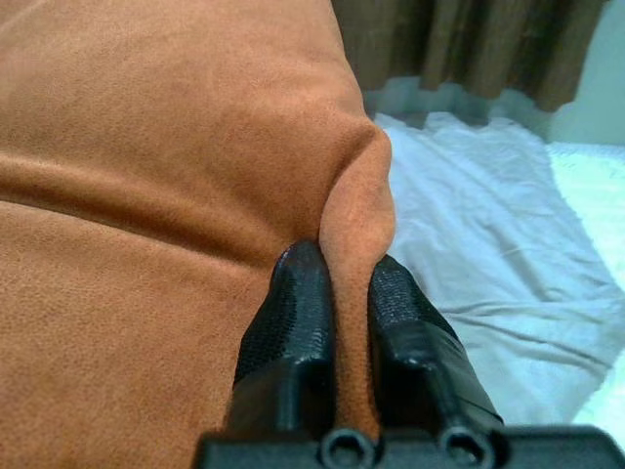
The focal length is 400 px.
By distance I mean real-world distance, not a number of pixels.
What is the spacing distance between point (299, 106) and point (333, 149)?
1.7 cm

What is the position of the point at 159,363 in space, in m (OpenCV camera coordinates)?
(-0.034, 0.029, 0.087)

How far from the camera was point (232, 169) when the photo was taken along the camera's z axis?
10.9 cm

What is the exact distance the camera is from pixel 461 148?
0.832 meters

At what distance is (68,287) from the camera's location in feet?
0.307

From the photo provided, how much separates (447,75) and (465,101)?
9.7cm

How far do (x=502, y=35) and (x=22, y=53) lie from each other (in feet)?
2.865

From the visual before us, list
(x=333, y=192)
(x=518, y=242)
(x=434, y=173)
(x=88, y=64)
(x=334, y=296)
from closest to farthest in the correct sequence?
(x=334, y=296)
(x=333, y=192)
(x=88, y=64)
(x=518, y=242)
(x=434, y=173)

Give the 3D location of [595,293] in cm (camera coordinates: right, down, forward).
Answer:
(33.6, 7.5, 47.0)

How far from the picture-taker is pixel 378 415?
2.58 inches

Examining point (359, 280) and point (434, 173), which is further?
point (434, 173)

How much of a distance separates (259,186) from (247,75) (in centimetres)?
3.5

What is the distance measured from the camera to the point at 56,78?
0.119m

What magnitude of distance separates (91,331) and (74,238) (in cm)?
2.9

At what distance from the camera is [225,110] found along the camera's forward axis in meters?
0.113

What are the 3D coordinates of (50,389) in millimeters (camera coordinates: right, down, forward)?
(-52, 31, 78)

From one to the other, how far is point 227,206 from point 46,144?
5.6 cm

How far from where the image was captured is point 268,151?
4.24 inches

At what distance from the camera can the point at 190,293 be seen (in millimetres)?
99

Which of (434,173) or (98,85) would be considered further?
(434,173)

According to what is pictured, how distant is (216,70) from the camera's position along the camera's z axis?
0.118 metres

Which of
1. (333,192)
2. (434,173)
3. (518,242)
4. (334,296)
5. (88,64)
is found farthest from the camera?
(434,173)

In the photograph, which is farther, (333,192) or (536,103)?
(536,103)
